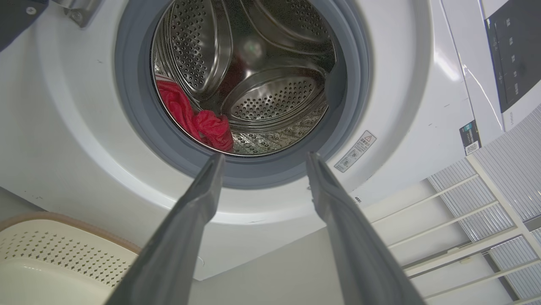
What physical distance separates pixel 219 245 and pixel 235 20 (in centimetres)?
56.5

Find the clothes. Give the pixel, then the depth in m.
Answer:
[195,119], 0.462 m

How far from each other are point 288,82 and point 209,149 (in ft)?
1.196

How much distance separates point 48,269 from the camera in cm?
36.5

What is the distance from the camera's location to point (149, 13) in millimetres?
232

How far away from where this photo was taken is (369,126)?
1.047 ft

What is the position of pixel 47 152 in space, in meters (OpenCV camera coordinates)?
(-0.344, 0.008, 0.311)

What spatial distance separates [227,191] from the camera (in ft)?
1.286

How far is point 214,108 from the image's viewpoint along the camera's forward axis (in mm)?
698

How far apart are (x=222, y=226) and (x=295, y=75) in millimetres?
482

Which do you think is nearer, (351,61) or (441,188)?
(351,61)

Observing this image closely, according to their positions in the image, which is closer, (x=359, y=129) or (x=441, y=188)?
(x=359, y=129)

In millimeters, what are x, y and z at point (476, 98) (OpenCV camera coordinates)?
(289, -68, 279)

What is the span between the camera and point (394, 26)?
24.1 cm

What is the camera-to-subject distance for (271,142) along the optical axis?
0.670m

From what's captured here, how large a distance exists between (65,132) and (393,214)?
96.65 inches

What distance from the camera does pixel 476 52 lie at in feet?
0.807

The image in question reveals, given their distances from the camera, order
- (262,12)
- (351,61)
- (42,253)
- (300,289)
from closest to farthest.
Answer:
(351,61)
(42,253)
(262,12)
(300,289)
